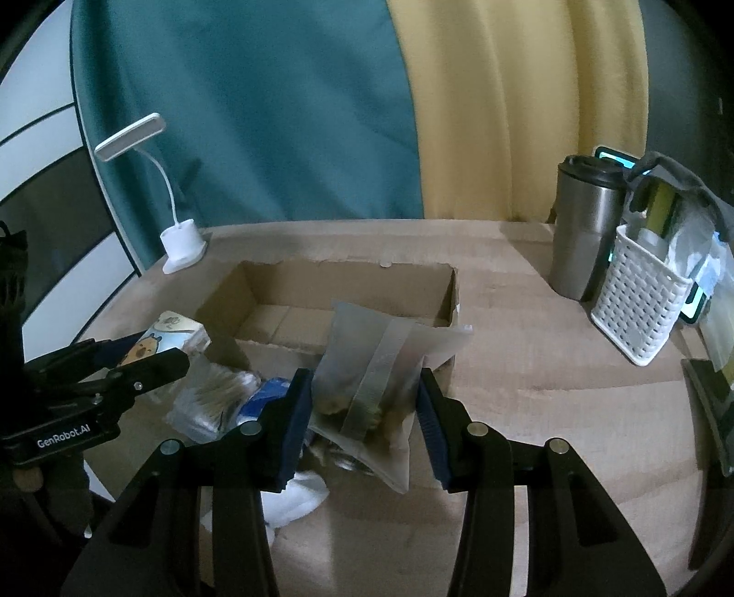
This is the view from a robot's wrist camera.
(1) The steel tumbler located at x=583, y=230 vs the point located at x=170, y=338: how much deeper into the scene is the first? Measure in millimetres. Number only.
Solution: 76
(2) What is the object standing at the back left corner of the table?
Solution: It is a white desk lamp with a bendy neck.
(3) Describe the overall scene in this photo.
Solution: A black gripper holds a translucent plastic bag in front of an open cardboard box on a light wood-look table, while a second gripper at the left holds a small patterned packet. Various small items lie near the box, with a white lamp at the back left and a tumbler and a woven-look basket on the right. Teal and yellow curtains hang behind the table.
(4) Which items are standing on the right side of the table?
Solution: A metal tumbler with a dark lid and a white basket full of items
